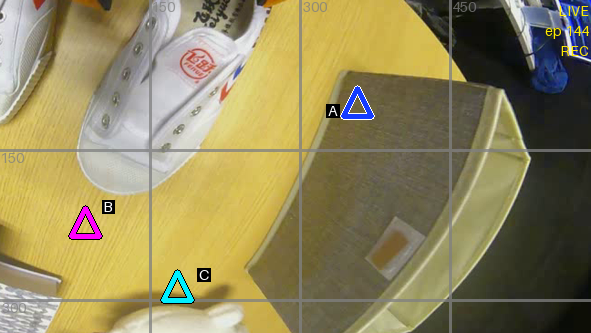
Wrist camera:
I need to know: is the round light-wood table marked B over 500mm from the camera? No.
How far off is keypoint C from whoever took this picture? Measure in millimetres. Looks like 297mm.
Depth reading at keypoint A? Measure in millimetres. That's 269mm.
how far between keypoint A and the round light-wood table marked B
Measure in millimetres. My estimate is 277mm.
